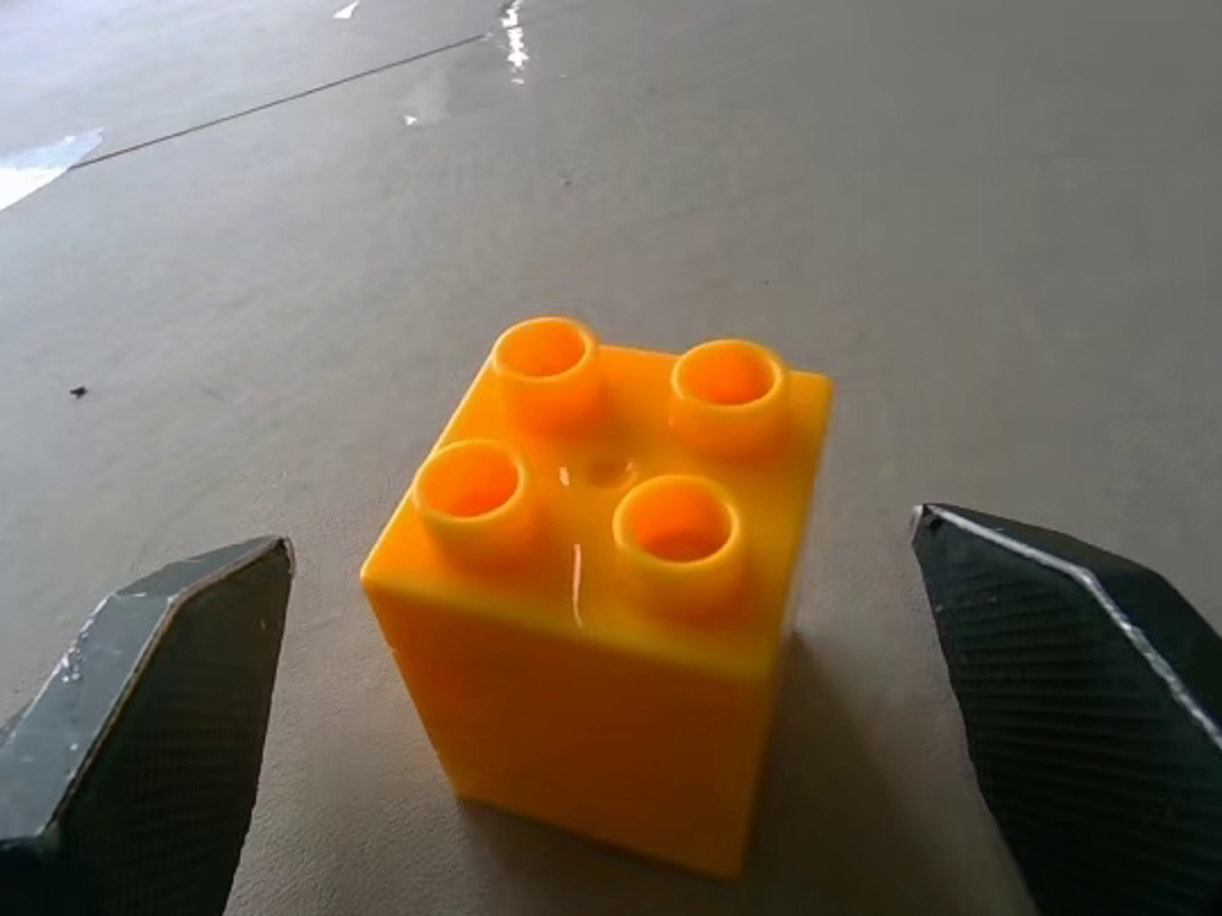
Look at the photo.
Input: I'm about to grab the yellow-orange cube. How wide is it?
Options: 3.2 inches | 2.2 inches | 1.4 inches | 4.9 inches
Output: 1.4 inches
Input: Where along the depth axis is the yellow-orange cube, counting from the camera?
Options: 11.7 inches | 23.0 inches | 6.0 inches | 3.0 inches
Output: 3.0 inches
